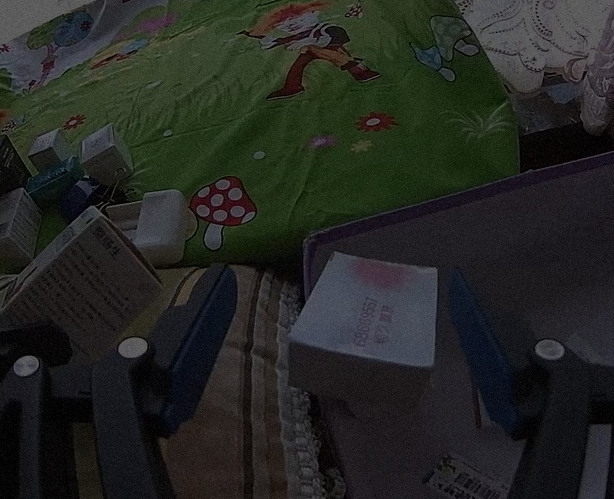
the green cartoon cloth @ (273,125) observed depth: 36.3 cm
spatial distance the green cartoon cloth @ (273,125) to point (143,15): 49.0 cm
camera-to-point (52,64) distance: 61.3 cm
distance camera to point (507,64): 87.7 cm
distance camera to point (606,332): 28.4 cm
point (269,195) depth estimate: 31.5 cm
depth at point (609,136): 90.6 cm
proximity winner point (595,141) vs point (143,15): point (143,15)
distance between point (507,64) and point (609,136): 41.5 cm
